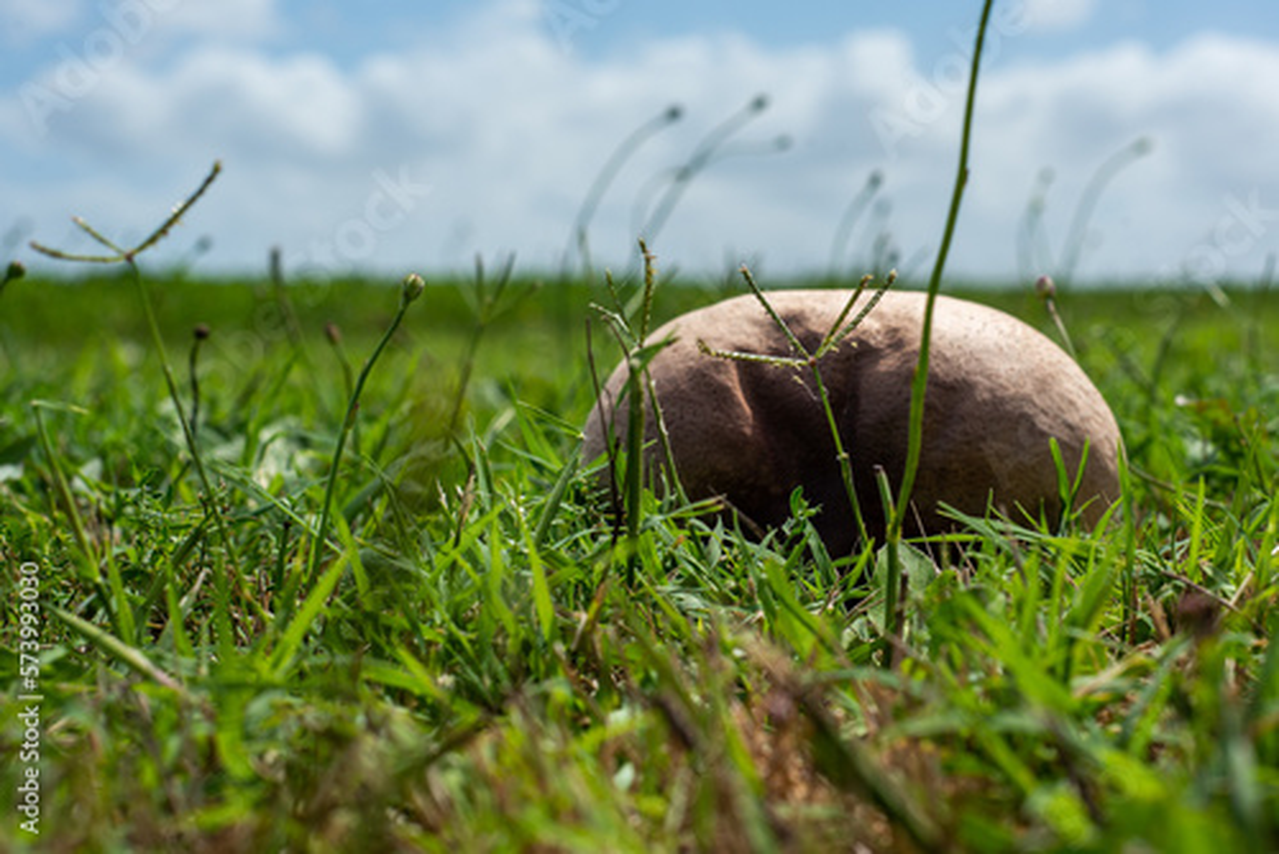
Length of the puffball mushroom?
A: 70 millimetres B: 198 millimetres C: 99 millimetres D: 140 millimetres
D
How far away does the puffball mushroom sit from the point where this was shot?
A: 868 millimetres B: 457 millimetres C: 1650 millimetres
B
